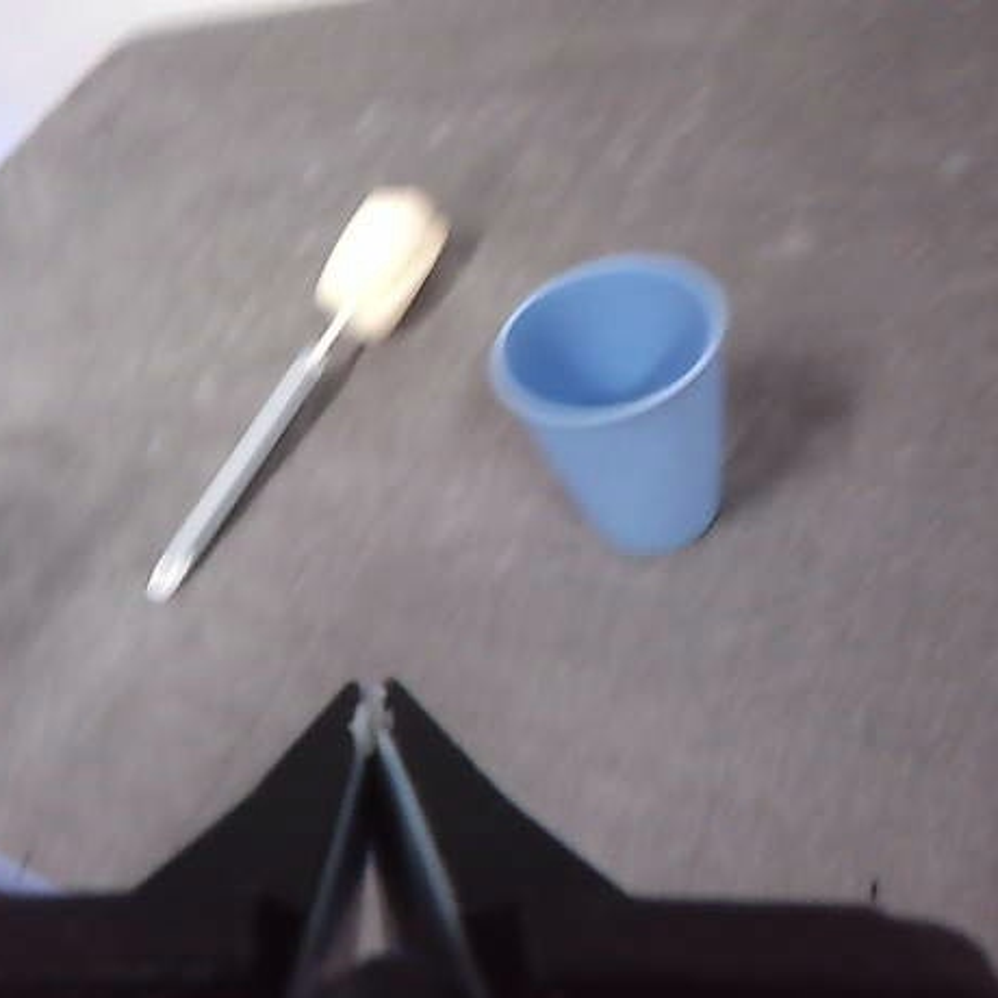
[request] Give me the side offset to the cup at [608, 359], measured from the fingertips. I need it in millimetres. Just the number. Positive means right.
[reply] 98
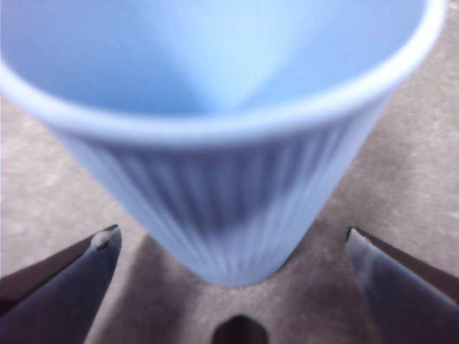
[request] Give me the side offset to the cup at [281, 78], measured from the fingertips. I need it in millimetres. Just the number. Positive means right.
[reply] 15
